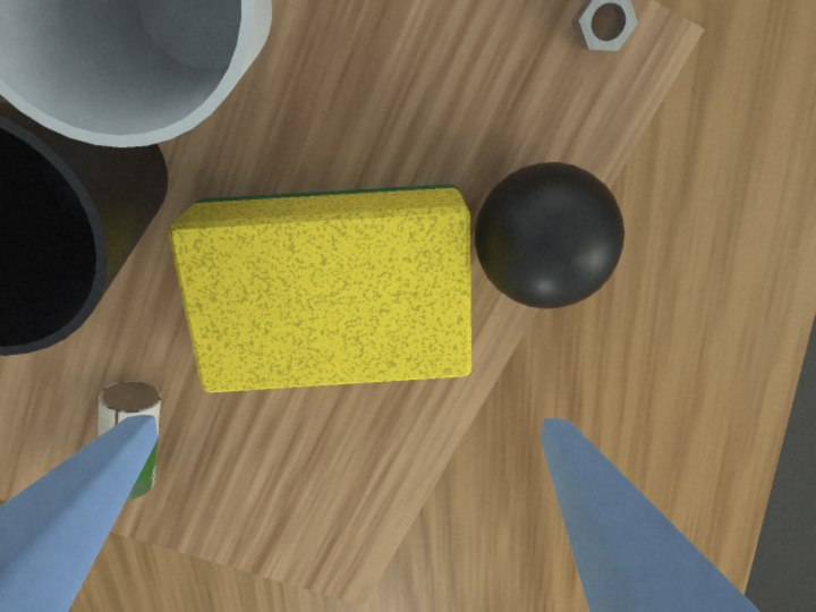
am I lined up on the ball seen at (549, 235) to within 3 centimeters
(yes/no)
no
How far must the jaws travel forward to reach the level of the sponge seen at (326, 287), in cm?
11.7
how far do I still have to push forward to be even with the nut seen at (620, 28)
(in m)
0.151
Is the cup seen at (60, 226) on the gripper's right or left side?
left
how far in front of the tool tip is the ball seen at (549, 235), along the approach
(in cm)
10.4
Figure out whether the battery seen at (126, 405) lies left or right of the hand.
left
